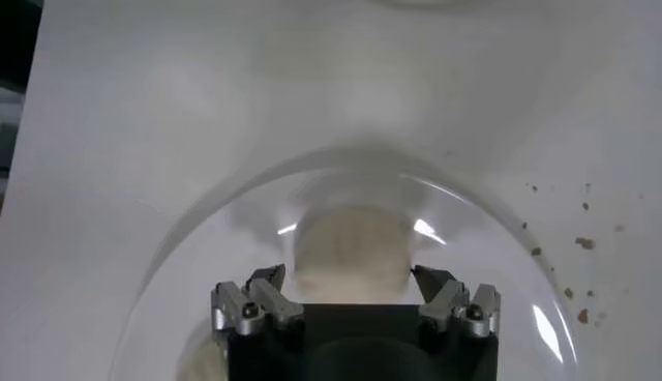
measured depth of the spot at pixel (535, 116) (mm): 278
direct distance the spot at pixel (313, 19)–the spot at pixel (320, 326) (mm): 239
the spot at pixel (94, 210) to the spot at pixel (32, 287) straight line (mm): 67
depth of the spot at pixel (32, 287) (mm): 242
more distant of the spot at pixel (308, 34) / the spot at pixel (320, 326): spot at pixel (308, 34)
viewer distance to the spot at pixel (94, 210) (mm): 251
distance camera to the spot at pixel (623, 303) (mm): 266
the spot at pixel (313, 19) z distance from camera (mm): 277
